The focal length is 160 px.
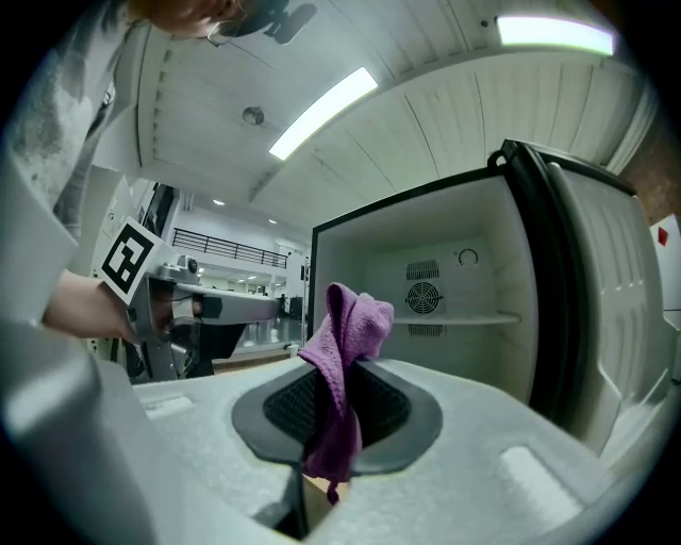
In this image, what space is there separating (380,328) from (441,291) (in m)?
0.346

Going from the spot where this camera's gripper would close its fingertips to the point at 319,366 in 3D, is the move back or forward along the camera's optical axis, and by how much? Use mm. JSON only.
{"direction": "back", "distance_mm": 25}

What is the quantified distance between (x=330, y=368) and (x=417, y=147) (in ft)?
7.710

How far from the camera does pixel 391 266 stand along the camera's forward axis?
470mm

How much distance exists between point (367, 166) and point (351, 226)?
211.9 centimetres

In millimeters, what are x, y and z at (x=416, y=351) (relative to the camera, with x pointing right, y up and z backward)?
(193, -210, -380)

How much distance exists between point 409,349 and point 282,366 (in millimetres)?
413

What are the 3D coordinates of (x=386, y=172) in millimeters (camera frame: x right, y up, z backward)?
(614, 1419, -2043)

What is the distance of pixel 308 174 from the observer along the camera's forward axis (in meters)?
2.034

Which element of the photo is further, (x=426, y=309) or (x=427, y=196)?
(x=426, y=309)

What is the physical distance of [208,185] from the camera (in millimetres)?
1973

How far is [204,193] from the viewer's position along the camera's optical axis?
211.3cm

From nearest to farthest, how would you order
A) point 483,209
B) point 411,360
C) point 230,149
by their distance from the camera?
point 483,209, point 411,360, point 230,149

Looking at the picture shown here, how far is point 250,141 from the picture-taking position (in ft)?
4.676

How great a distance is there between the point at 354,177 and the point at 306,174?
0.688 metres

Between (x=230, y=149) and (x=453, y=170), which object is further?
(x=453, y=170)

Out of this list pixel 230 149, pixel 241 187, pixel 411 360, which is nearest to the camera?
pixel 411 360

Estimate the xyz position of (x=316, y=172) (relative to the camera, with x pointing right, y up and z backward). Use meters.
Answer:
(-0.380, 1.394, -2.030)

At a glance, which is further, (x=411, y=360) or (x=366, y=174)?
(x=366, y=174)

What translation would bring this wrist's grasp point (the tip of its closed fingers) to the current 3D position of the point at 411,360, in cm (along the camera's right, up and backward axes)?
(18.8, -18.3, -27.7)

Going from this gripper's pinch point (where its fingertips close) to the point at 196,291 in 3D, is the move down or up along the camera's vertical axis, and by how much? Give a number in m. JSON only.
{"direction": "up", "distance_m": 0.036}

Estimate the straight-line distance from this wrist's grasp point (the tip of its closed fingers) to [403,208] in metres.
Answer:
0.249

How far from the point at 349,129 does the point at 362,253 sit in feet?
5.691

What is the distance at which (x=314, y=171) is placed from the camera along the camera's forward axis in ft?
6.594

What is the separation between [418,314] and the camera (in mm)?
392

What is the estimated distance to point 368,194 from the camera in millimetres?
2533

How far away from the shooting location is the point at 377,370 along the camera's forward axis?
0.256 feet
